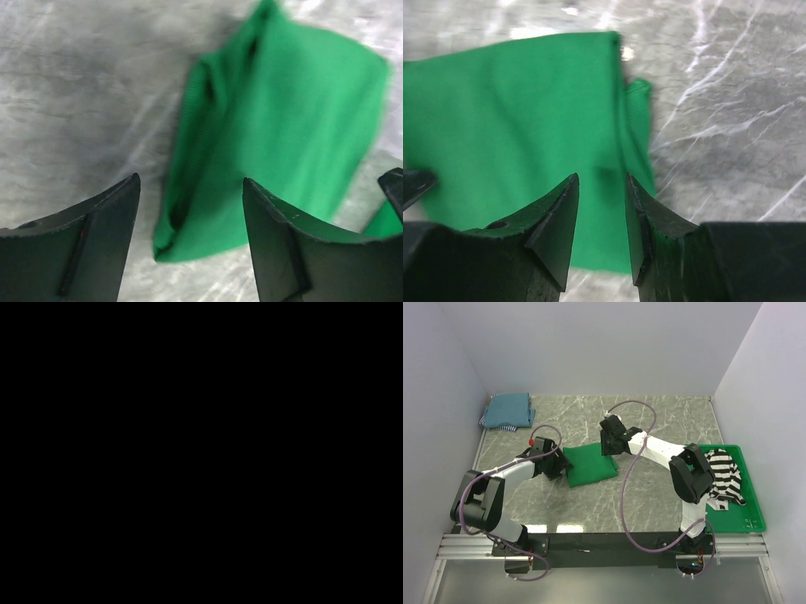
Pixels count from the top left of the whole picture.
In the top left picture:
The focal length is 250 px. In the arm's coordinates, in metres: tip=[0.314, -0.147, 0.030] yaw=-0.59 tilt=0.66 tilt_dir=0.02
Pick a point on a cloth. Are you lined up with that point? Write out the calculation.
Cloth: pixel (283, 138)
Going straight down, the gripper lands at: (190, 181)
Gap right in the image ≈ 0.061 m
Gap up in the image ≈ 0.018 m
Image right, in the arm's axes = (cos(yaw), sin(yaw)) = (cos(-0.59), sin(-0.59)) = (0.831, -0.556)
Image up, in the arm's axes = (-sin(yaw), cos(yaw)) = (0.556, 0.831)
Move = gap right * image right + gap up * image up = 0.061 * (0.831, -0.556) + 0.018 * (0.556, 0.831) = (0.061, -0.019) m
New position = tip + move = (0.314, -0.147) + (0.061, -0.019) = (0.375, -0.166) m
Length of the move = sqrt(0.061^2 + (-0.019)^2) = 0.064 m
Lined up (within 0.02 m)? 0.064 >= 0.02, so no
